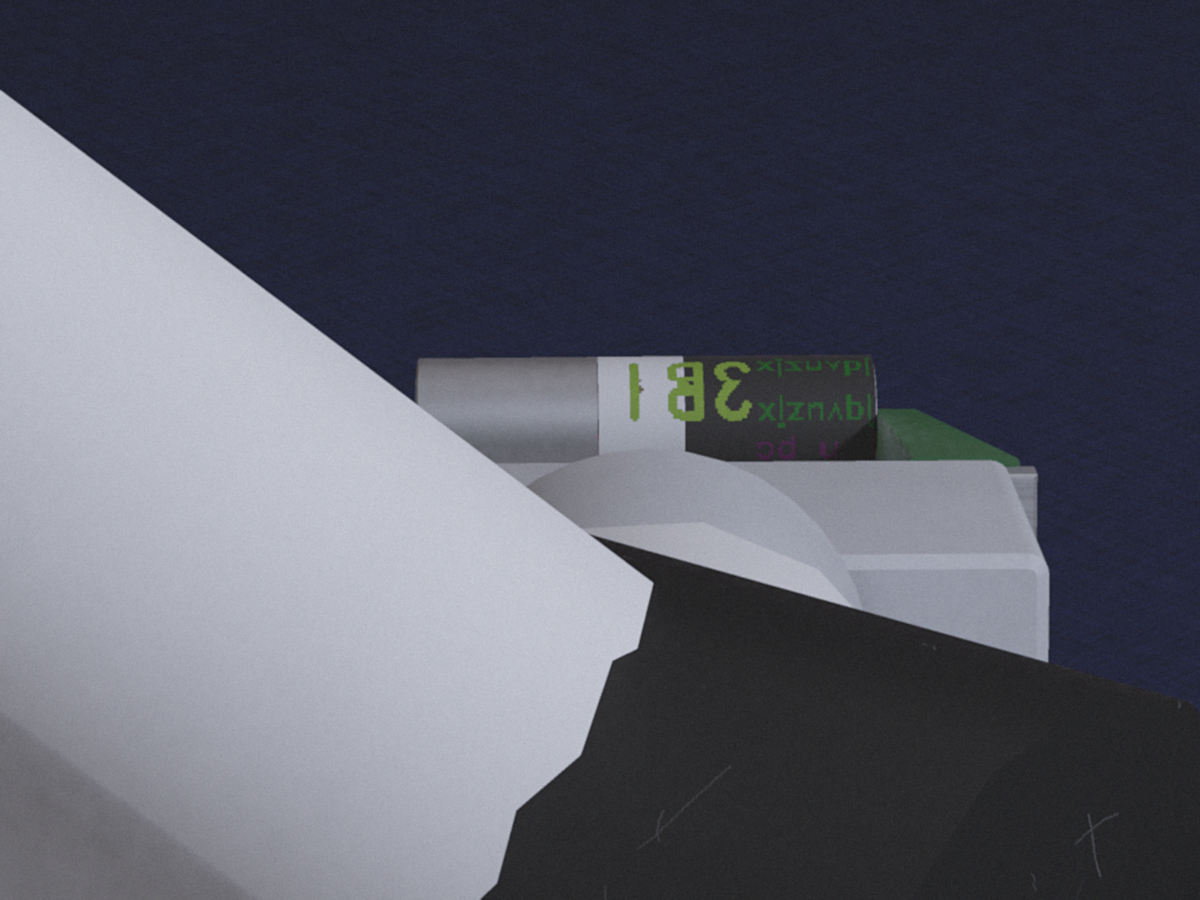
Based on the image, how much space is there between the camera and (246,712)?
0.417 metres

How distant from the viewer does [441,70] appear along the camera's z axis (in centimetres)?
315.8

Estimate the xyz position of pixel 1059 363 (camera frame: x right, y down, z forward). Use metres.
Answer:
(0.255, -0.048, 2.663)

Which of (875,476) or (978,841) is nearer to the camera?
(978,841)

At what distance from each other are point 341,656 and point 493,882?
24mm

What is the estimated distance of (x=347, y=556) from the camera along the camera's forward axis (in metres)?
0.422

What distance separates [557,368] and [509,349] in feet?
6.490

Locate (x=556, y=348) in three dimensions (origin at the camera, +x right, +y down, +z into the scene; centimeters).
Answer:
(-2.5, -5.7, 270.6)

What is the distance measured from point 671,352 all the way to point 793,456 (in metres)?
1.969

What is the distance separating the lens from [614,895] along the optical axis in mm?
415

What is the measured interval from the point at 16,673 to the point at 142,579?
1.4 cm

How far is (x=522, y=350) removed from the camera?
2705 mm

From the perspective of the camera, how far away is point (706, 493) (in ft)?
1.820

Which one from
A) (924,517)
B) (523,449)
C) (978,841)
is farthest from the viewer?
(523,449)

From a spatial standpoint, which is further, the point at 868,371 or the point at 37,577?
the point at 868,371

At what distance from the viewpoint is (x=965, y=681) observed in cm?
42.5

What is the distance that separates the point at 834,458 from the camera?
727mm

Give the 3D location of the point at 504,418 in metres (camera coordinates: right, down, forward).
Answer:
(-0.014, -0.005, 0.725)

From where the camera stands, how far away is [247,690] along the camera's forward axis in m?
0.417

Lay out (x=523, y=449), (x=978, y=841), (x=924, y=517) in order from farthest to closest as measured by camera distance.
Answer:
(x=523, y=449) → (x=924, y=517) → (x=978, y=841)

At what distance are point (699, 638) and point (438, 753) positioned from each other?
29 millimetres
